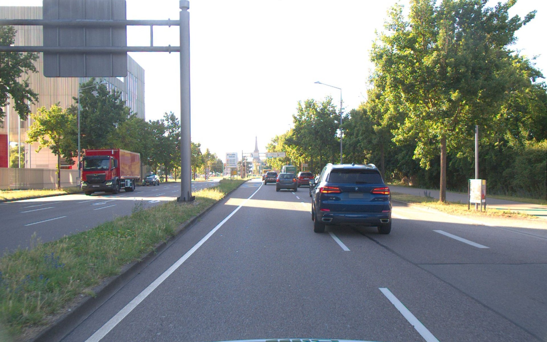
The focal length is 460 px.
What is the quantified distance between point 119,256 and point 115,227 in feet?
9.79

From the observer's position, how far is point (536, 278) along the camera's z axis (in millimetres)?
6983

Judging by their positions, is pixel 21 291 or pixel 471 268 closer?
pixel 21 291

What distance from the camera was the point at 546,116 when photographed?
3169 centimetres

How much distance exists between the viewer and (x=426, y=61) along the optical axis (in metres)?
18.9

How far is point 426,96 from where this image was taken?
816 inches

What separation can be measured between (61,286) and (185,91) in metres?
13.6

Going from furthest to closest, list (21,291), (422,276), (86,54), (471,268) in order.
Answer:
(86,54) > (471,268) > (422,276) > (21,291)

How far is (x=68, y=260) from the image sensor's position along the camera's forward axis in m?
6.25

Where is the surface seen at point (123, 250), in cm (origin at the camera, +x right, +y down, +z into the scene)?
(-252, 128, 751)

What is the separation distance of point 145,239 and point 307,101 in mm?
64056

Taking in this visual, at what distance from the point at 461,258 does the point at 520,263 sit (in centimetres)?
95

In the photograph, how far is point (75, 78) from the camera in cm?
1838

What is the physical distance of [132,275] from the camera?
251 inches

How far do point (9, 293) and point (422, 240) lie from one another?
28.2 feet

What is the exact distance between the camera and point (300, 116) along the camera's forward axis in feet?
232

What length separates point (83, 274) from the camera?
574 cm

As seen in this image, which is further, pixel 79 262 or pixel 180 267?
pixel 180 267

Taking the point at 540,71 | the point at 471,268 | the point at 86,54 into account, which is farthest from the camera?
the point at 540,71

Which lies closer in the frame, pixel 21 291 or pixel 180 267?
pixel 21 291

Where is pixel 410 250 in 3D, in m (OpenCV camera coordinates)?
(2.69, 1.60, 9.32)

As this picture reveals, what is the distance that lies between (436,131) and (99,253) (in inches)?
680

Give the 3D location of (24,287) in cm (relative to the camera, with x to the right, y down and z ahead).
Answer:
(-278, 124, 505)
